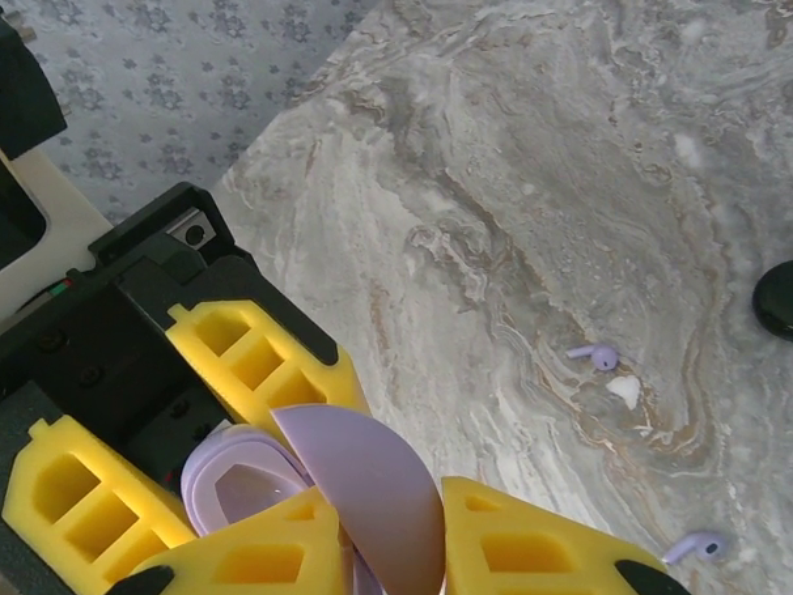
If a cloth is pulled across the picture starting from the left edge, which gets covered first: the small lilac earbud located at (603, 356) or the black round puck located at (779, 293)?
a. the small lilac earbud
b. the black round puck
a. the small lilac earbud
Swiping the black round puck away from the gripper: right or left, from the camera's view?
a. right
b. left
a. right
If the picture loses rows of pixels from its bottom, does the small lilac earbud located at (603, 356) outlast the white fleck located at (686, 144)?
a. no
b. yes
a. no
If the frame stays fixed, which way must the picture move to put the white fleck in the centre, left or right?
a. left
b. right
a. left
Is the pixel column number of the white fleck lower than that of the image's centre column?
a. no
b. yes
a. no
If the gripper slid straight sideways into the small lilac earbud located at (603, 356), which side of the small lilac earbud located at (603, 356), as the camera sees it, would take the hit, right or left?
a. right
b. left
b. left
